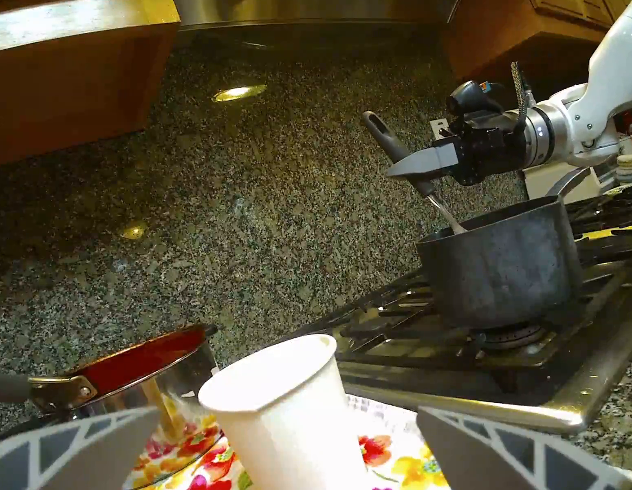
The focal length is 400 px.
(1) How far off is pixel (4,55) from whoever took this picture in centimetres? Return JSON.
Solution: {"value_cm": 35.1}
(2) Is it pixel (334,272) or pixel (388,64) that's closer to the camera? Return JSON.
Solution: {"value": "pixel (334,272)"}
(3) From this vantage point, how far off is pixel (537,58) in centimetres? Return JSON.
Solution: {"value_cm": 115.7}
